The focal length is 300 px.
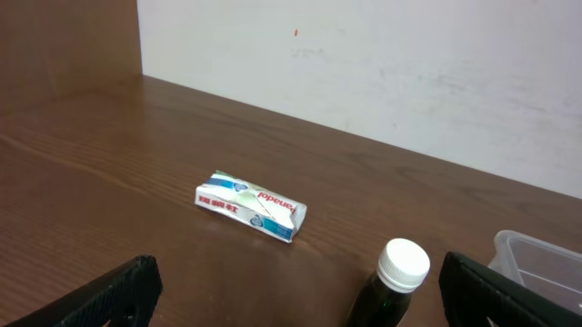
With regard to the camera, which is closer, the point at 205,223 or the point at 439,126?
the point at 205,223

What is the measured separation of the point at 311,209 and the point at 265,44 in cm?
35.4

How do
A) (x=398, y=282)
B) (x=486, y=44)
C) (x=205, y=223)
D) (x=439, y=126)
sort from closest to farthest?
(x=398, y=282), (x=205, y=223), (x=486, y=44), (x=439, y=126)

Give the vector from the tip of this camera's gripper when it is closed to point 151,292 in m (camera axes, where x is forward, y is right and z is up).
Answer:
(-0.004, -0.043, -0.006)

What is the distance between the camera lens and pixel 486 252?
1.224 feet

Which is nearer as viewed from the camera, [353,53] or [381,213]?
[381,213]

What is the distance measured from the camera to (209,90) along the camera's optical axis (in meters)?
0.652

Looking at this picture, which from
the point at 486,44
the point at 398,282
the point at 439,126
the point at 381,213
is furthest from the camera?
the point at 439,126

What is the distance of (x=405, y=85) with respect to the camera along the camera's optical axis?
0.536 m

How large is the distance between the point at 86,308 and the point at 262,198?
0.267 meters

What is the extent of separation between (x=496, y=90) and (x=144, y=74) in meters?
0.723

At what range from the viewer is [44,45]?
47.6 cm

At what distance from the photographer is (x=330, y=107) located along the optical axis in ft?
1.949

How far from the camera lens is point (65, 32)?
0.498 metres

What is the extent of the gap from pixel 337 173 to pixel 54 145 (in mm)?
411

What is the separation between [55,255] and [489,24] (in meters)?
0.637

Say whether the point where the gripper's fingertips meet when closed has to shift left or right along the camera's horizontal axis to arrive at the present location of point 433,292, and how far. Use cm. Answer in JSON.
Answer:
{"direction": "right", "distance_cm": 4.3}

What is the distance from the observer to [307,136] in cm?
56.7

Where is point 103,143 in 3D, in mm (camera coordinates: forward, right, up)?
(433, -281, 31)

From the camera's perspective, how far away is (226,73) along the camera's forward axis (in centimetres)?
62.2

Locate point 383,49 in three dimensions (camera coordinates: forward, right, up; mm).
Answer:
(518, 158, 203)

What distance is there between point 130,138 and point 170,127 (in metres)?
0.069

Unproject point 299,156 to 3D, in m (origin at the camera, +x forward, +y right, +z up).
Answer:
(0.498, 0.010, 0.013)

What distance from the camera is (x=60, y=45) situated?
1.637 feet

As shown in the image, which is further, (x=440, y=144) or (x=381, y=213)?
(x=440, y=144)

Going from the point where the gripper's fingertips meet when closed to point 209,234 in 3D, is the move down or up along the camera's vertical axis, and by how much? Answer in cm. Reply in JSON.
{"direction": "down", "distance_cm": 4.3}

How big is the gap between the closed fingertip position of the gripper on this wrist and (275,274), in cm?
21.1
